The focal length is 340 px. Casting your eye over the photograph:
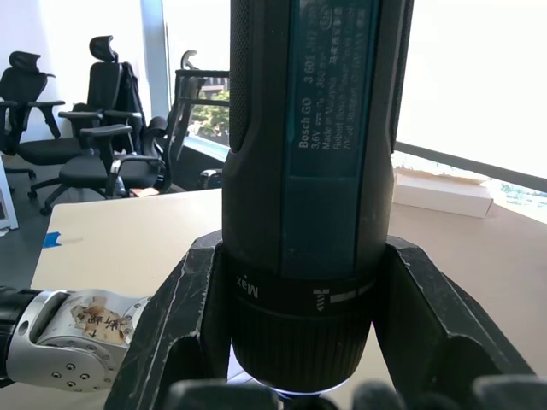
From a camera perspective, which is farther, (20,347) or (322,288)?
(20,347)

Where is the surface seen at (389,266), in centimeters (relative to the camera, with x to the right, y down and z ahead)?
(2.6, 1.4, 7.6)

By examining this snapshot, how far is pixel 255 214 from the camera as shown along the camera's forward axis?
0.067 metres

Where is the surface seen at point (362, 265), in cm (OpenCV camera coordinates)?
(1.9, 1.3, 7.0)

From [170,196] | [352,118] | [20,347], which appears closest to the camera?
[352,118]

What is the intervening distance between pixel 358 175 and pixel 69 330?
243 millimetres

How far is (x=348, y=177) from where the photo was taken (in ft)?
0.206

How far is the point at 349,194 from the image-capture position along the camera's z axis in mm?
64

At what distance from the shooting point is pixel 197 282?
0.066 meters

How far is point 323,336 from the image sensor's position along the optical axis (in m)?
0.073

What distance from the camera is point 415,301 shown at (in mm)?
64

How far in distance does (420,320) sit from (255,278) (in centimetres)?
3.3

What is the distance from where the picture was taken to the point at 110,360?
226 millimetres

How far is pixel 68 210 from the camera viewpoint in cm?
55.3

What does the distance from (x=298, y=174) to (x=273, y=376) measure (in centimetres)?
5.0

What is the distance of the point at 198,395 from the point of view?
4.7 cm

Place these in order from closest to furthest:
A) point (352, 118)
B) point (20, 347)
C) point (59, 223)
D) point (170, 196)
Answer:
point (352, 118) → point (20, 347) → point (59, 223) → point (170, 196)

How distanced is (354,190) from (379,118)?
14 mm

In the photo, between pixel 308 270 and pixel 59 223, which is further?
pixel 59 223

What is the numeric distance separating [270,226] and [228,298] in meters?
0.025

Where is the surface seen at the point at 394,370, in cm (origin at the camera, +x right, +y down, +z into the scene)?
(2.7, 3.7, 7.4)

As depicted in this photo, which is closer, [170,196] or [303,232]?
[303,232]
